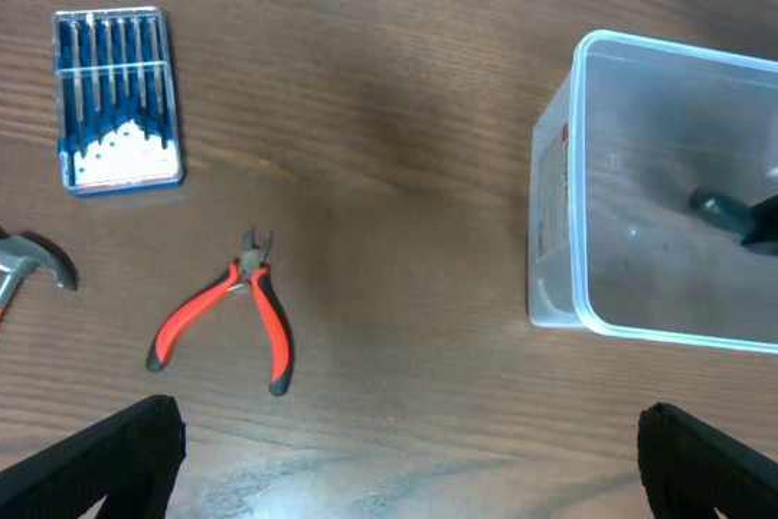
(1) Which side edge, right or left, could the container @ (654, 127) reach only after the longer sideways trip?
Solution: left
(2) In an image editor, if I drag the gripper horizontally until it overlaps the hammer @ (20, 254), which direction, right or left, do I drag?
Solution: left
